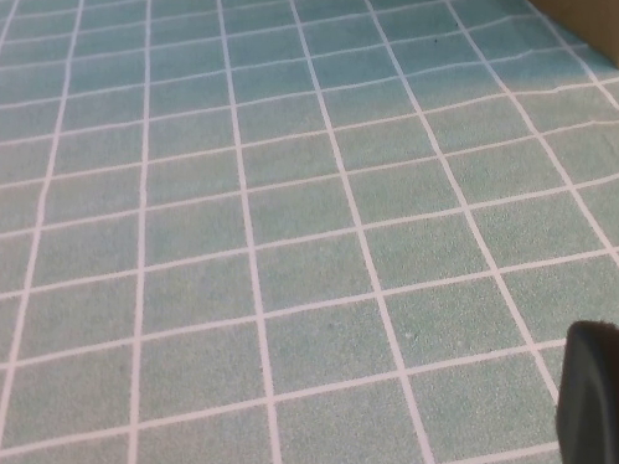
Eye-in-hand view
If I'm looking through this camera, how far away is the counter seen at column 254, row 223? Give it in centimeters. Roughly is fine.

33cm

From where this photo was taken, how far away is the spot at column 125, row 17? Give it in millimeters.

487mm

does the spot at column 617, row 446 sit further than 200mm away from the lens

No

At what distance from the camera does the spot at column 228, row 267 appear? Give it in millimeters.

307mm

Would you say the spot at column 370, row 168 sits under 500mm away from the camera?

Yes

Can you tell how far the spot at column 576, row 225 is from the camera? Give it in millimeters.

299mm

